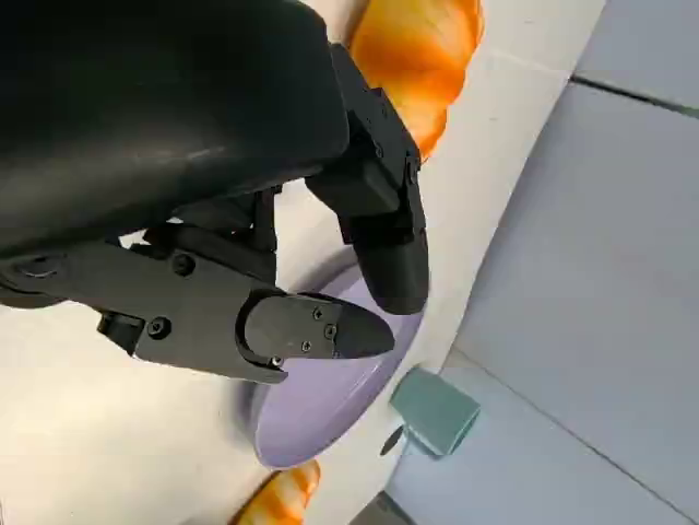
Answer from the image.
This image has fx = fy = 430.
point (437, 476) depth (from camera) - 29.2 inches
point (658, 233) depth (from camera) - 17.7 inches
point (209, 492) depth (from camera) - 13.0 inches
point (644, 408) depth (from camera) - 19.4 inches
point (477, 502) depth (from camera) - 27.2 inches
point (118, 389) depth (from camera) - 8.3 inches
